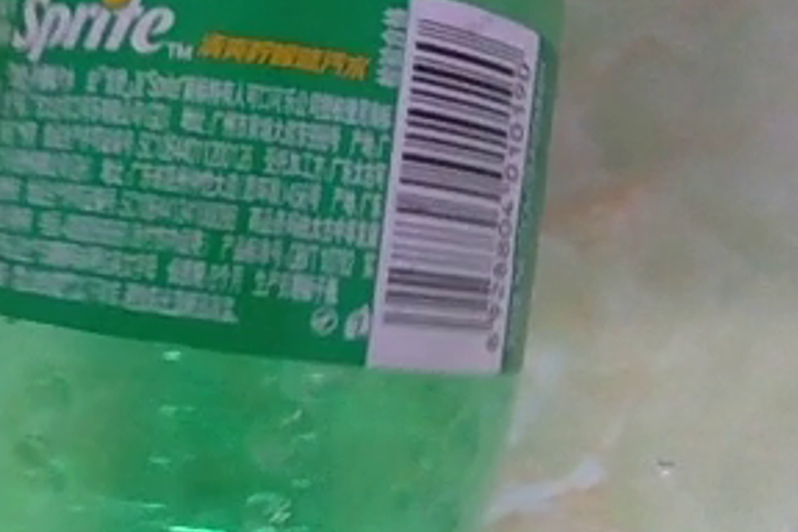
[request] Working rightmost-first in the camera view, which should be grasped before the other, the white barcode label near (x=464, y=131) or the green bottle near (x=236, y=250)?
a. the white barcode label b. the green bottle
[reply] a
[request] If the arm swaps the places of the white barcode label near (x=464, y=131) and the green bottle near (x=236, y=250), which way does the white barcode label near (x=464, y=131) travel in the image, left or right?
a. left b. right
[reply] a
